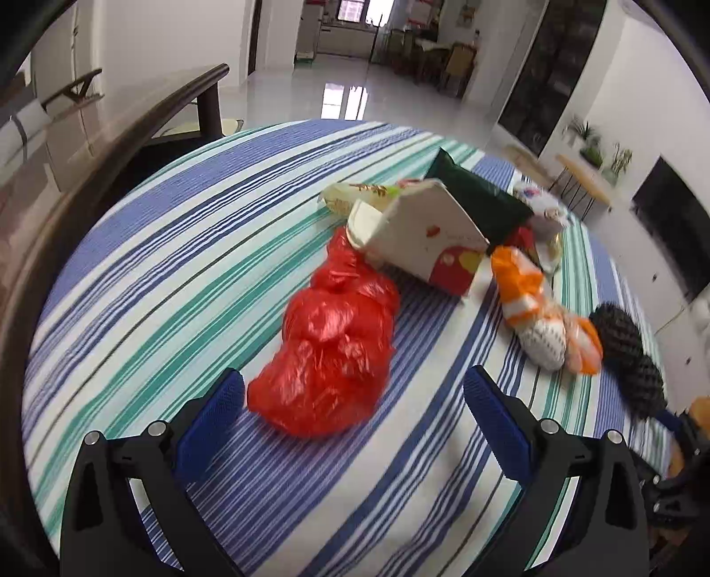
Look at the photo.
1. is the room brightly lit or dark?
brightly lit
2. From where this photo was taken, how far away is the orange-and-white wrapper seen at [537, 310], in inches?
5.4 inches
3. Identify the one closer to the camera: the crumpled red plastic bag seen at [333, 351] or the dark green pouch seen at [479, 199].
The crumpled red plastic bag
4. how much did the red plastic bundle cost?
can't tell from the photo
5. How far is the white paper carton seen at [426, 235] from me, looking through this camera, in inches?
4.8 inches
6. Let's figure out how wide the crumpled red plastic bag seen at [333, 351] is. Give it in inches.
1.9 inches
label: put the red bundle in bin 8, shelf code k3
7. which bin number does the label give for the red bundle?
the label says bin 8.
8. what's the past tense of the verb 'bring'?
the past tense of 'bring' is 'brought'.
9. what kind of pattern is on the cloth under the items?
stripes
